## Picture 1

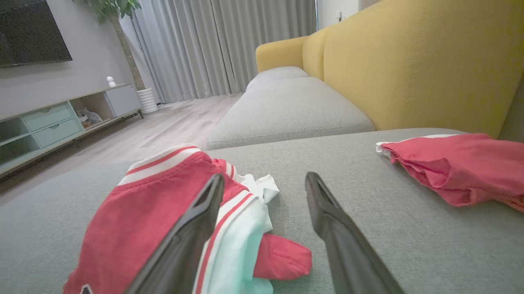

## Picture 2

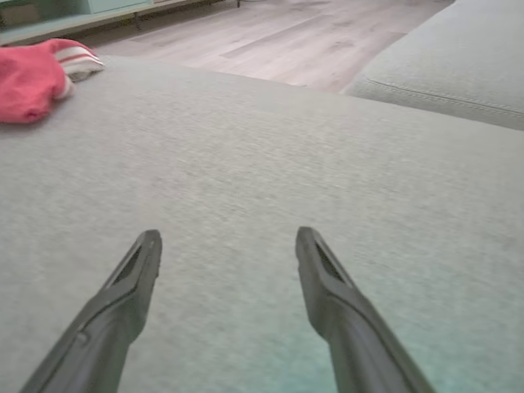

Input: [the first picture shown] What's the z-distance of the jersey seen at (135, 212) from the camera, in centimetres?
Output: The depth is 16.0 centimetres.
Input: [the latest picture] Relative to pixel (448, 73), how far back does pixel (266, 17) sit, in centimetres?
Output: Estimated 201.2 centimetres.
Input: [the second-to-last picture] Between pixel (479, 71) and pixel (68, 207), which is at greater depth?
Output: pixel (479, 71)
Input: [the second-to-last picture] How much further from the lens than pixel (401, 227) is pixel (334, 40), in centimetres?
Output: Estimated 93.6 centimetres.
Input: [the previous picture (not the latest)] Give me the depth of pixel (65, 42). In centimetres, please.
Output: Around 216.4 centimetres.
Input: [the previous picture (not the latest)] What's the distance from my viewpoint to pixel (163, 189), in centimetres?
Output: Looks like 17.1 centimetres.
